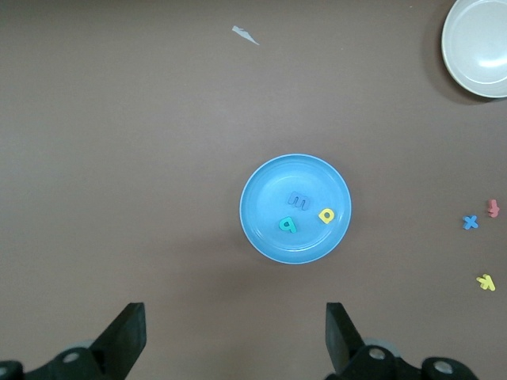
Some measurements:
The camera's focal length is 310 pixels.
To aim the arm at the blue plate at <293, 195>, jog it 7.7 centimetres right and 2.3 centimetres up.
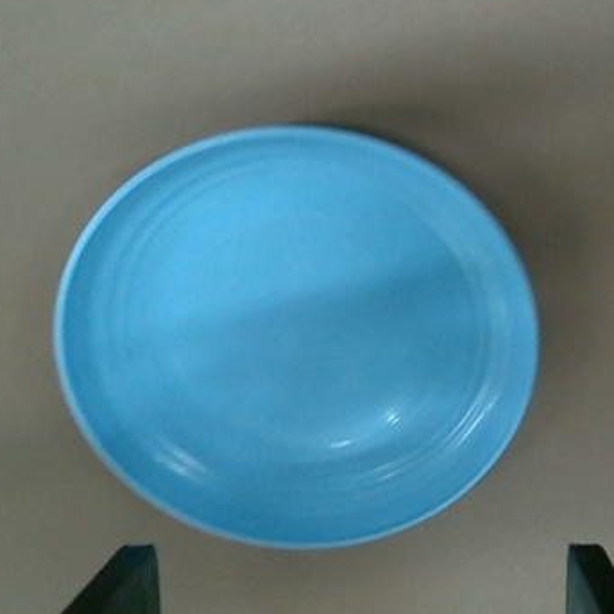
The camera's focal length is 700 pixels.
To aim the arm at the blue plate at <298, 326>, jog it 3.8 centimetres left and 3.7 centimetres up.
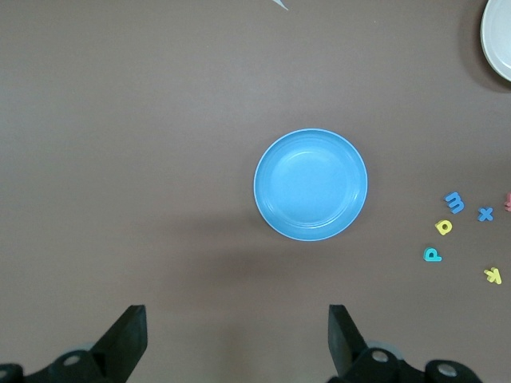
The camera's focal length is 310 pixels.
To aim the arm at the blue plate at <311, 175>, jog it 10.5 centimetres right and 6.3 centimetres up.
